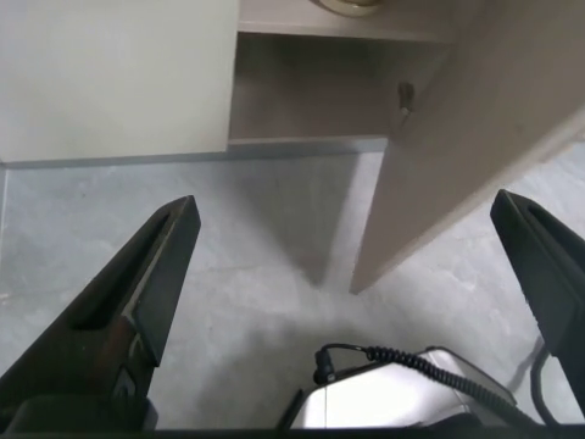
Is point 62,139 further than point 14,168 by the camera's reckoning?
No

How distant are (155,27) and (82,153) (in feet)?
0.99

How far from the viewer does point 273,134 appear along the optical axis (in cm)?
80.3

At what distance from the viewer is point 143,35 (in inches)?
20.93

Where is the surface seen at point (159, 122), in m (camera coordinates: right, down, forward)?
(-0.227, -0.165, 0.690)

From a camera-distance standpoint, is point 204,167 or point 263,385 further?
point 204,167

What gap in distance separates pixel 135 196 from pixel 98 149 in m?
0.15

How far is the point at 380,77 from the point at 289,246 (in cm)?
43.8

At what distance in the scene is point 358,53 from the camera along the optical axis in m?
0.94

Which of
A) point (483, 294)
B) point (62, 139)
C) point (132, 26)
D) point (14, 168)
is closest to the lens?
point (132, 26)

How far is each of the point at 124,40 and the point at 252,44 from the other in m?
0.40

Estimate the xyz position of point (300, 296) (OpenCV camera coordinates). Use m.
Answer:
(0.017, 0.162, 0.834)

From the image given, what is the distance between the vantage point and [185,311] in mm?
776

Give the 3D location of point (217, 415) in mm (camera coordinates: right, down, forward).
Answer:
(-135, 353, 716)

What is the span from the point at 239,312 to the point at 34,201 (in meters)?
0.45

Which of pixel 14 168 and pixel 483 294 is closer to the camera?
pixel 14 168

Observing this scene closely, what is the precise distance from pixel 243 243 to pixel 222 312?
0.15m

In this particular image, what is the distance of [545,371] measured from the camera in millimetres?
857

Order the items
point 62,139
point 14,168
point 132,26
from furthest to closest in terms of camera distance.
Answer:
point 14,168 → point 62,139 → point 132,26

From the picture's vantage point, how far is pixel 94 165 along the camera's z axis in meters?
0.84

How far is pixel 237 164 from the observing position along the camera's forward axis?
937 millimetres

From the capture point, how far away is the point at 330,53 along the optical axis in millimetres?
917

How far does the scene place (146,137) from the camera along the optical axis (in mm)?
720
